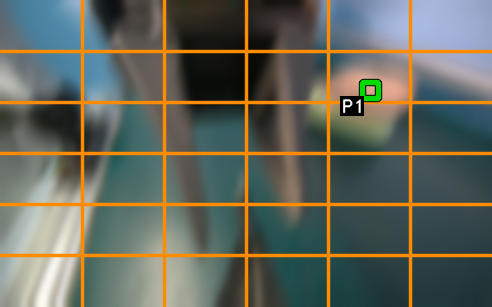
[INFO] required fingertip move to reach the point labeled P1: Right by 27.1 cm / up by 1.6 cm / forward by 33.0 cm.
